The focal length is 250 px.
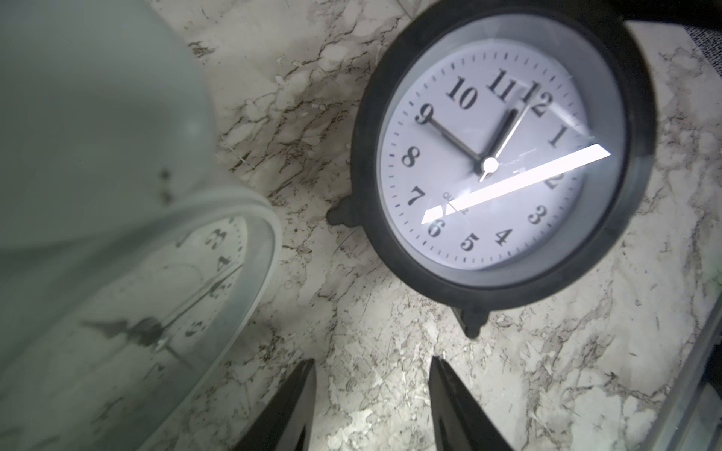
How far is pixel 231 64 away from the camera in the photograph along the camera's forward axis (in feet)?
0.519

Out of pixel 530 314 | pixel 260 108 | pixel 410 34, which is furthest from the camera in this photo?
pixel 530 314

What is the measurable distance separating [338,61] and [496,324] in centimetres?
20.4

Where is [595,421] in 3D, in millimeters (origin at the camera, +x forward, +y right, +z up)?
(174, 157, -124)

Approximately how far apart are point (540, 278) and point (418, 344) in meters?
0.081

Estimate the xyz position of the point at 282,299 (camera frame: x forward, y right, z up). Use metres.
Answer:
(0.139, -0.048, -0.036)

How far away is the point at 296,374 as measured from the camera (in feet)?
0.271

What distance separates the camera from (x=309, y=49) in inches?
6.93

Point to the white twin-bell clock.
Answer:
(137, 292)

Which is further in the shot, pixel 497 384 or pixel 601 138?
pixel 497 384

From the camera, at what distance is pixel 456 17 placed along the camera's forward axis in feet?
0.268

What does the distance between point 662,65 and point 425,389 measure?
17.23 inches

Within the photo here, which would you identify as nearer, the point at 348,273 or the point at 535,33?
the point at 535,33

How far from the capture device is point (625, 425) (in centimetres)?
17.9

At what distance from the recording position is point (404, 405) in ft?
0.472

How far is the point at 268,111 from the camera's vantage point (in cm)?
15.9

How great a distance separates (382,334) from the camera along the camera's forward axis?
0.149 meters

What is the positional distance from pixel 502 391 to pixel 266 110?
0.736 feet
